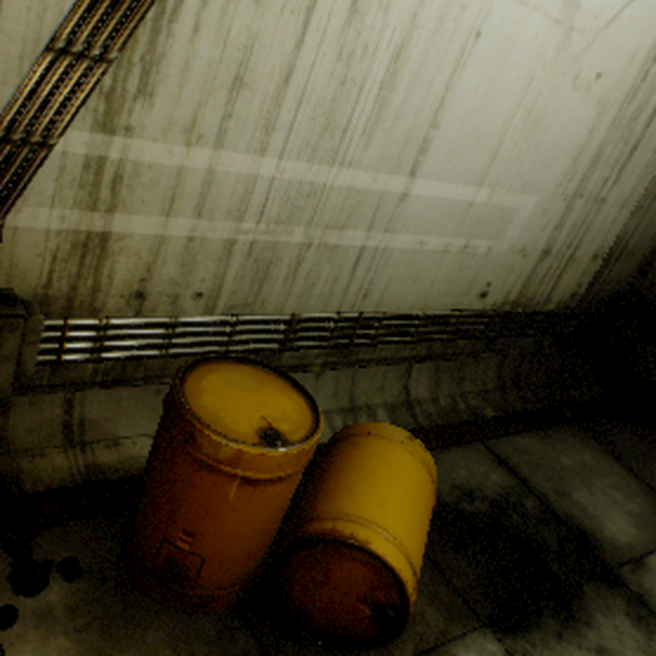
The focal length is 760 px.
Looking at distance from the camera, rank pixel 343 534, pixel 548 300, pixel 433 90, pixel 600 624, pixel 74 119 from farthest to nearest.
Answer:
pixel 548 300
pixel 600 624
pixel 433 90
pixel 343 534
pixel 74 119

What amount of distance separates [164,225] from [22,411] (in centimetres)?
140

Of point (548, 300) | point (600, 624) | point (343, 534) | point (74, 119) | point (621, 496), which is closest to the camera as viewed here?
point (74, 119)

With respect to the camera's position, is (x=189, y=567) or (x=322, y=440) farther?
(x=322, y=440)

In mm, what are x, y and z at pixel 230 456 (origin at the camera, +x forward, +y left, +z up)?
(3512, 460, -603)

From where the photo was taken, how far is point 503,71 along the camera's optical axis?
5083mm

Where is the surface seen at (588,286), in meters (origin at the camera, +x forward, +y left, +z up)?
(7.50, -2.58, 0.40)

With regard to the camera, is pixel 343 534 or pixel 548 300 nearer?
pixel 343 534

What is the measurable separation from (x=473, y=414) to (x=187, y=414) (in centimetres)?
398

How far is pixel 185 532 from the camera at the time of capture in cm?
376

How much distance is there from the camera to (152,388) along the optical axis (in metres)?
4.96

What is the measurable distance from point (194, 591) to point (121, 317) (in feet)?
5.37

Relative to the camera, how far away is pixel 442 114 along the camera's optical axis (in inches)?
197

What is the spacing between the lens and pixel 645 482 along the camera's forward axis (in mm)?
7077

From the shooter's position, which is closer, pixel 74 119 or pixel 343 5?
pixel 74 119

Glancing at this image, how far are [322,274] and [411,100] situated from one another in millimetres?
1296

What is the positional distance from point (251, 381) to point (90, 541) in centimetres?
132

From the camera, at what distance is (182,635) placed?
3919 millimetres

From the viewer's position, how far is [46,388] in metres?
4.50

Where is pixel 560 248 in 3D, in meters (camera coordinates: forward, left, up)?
(6.79, -2.08, 0.70)

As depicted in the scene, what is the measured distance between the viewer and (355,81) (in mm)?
4447

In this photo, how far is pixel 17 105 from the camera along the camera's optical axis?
135 inches

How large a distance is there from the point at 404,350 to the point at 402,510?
2331 millimetres
